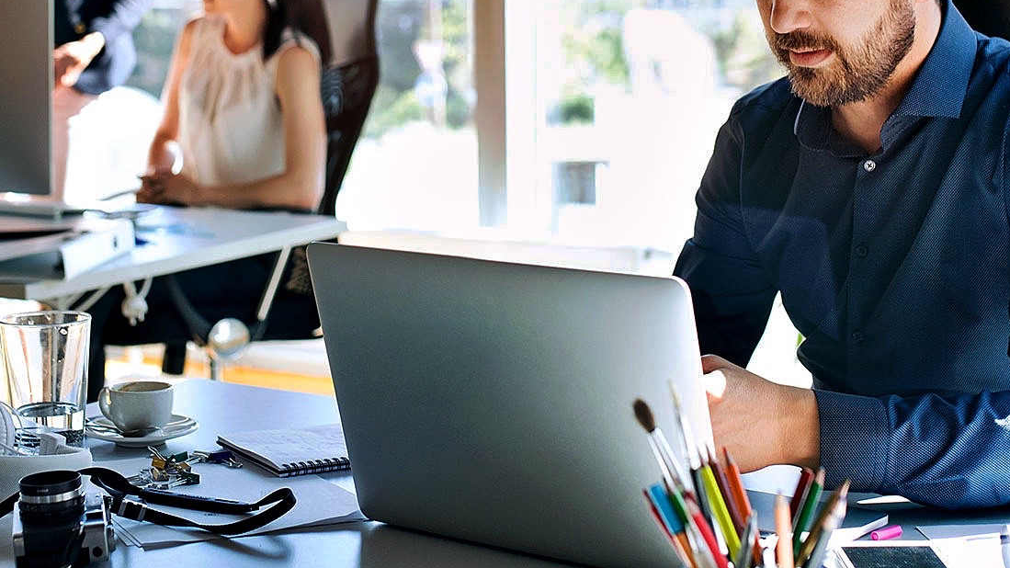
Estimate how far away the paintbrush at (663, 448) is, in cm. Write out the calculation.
Edge pixels: (640, 397), (685, 492)
Actual span parallel to the image plane ≈ 5.9 cm
Span in pixels = √((685 - 640)² + (492 - 397)²) = 105 px
Focal length ≈ 1590 px
Distance from the camera = focal length × actual span / span in pixels = 1590 × 5.9 / 105 = 89.3 cm
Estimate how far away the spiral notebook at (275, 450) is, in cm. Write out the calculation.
Edge pixels: (220, 445), (343, 434)
Actual span parallel to the image plane ≈ 11.4 cm
Span in pixels = √((343 - 220)² + (445 - 434)²) = 123 px
Distance from the camera = focal length × actual span / span in pixels = 1590 × 11.4 / 123 = 147.4 cm
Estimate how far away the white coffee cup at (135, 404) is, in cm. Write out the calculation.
Edge pixels: (98, 401), (173, 401)
Actual span parallel to the image plane ≈ 7.2 cm
Span in pixels = 173 - 98 = 75 px
Distance from the camera = focal length × actual span / span in pixels = 1590 × 7.2 / 75 = 152.6 cm
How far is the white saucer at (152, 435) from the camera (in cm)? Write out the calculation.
Edge pixels: (85, 432), (197, 428)
Actual span parallel to the image plane ≈ 10.8 cm
Span in pixels = √((197 - 85)² + (432 - 428)²) = 112 px
Distance from the camera = focal length × actual span / span in pixels = 1590 × 10.8 / 112 = 153.3 cm
